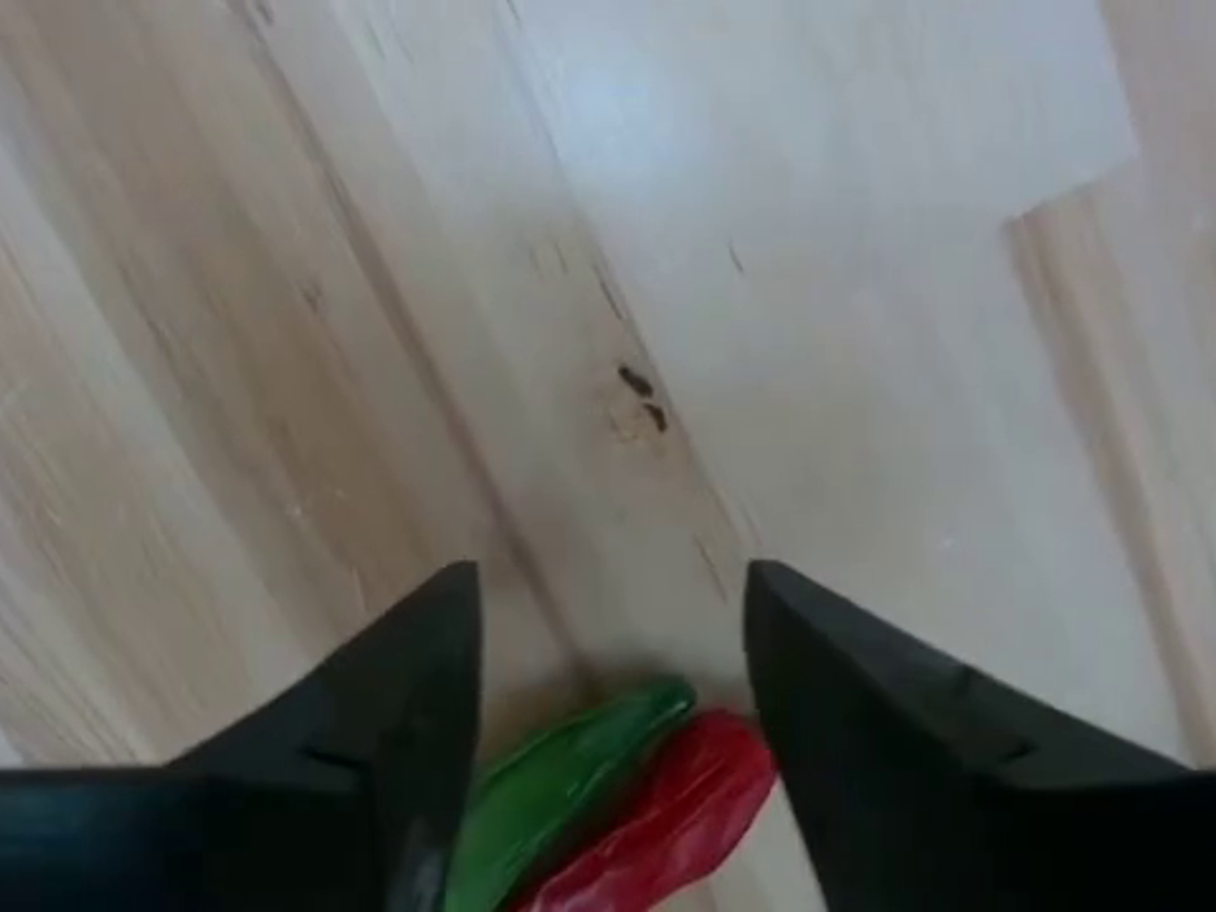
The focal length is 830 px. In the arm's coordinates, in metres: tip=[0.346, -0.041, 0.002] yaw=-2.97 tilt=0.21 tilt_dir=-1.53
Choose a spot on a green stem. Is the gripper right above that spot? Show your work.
Green stem: pixel (543, 791)
Spot straight below the gripper: (612, 585)
Offset right in the picture ≈ -0.010 m
Offset up in the picture ≈ -0.028 m
Picture right, in the arm's axes = (cos(yaw), sin(yaw)) = (cos(-2.97), sin(-2.97)) = (-0.985, -0.171)
Picture up, in the arm's axes = (-sin(yaw), cos(yaw)) = (0.171, -0.985)
Move = offset right · picture right + offset up · picture up = -0.010 · (-0.985, -0.171) + (-0.028) · (0.171, -0.985) = (0.005, 0.029) m
New position = tip + move = (0.346, -0.041) + (0.005, 0.029) = (0.351, -0.012) m
Distance to move = √(0.005² + 0.029²) = 0.029 m
Lined up (within 0.02 m)? 0.029 ≥ 0.02, so no
